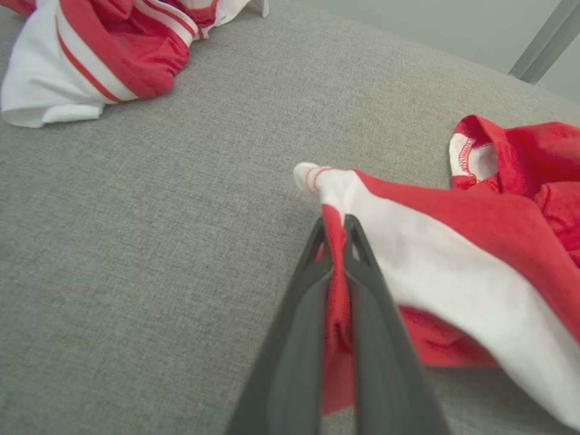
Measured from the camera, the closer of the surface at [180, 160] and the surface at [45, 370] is the surface at [45, 370].
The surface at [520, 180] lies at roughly 6.0in from the camera.
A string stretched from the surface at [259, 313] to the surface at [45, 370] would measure 3.2in.
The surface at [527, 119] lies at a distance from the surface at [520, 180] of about 4.6in.
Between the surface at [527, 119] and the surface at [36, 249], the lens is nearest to the surface at [36, 249].
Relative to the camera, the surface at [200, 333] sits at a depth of 4.9in.
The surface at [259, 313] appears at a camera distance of 5.1in.
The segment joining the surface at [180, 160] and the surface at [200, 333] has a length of 3.5in.
